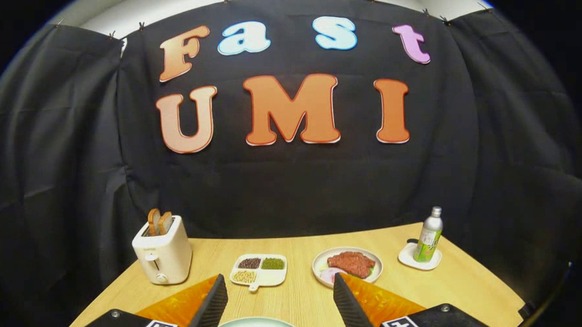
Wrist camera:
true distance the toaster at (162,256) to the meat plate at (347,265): 492 millimeters
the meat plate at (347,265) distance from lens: 505 millimeters
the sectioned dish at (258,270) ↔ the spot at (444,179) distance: 911 millimeters
